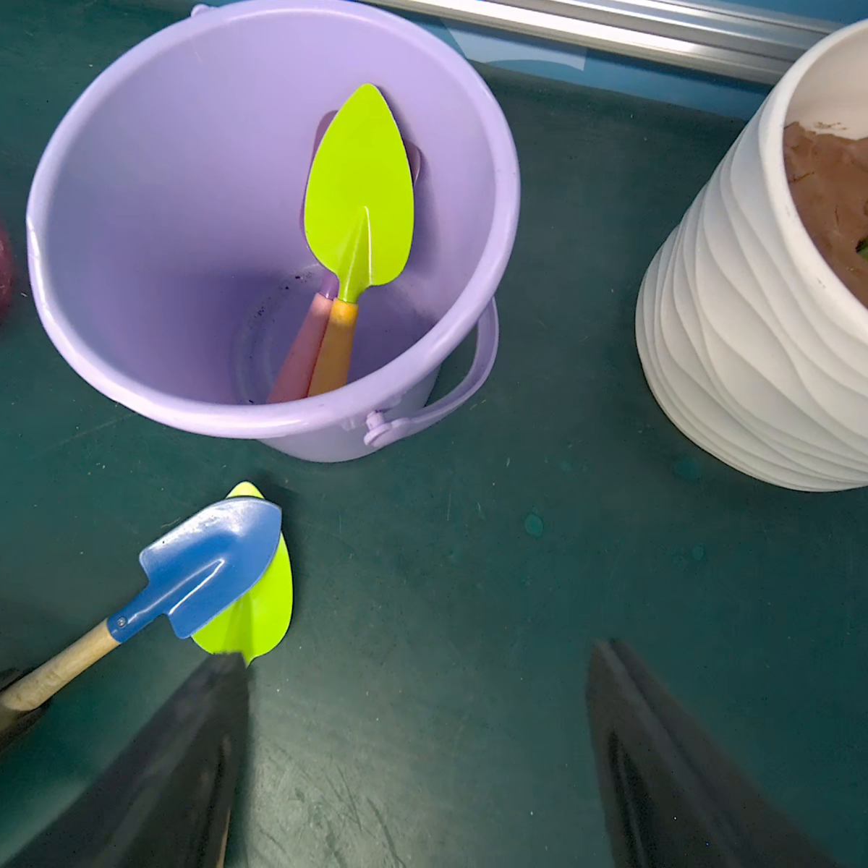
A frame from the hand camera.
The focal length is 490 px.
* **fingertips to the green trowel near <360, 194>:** Left by 27 mm, then up by 66 mm, then forward by 249 mm.
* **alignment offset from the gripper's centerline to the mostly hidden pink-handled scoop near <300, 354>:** Left by 69 mm, then down by 26 mm.
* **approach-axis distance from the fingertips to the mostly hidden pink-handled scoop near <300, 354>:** 246 mm.
